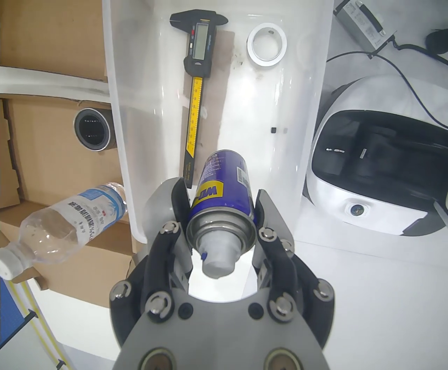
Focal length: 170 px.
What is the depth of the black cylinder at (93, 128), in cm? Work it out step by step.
Real size ≈ 5.1 cm
Opposite edges: (90, 107), (98, 151)
Apparent size = √((98 - 90)² + (151 - 107)²) = 45 px
Distance = focal length × real size / apparent size = 170 × 5.1 / 45 = 19.3 cm
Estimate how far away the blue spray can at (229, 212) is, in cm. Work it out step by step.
Real size ≈ 4.2 cm
Opposite edges: (188, 217), (253, 210)
Apparent size = √((253 - 188)² + (217 - 210)²) = 65 px
Distance = focal length × real size / apparent size = 170 × 4.2 / 65 = 11.0 cm
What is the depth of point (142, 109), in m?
0.211
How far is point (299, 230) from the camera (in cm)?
103.6
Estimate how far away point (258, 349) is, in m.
0.049
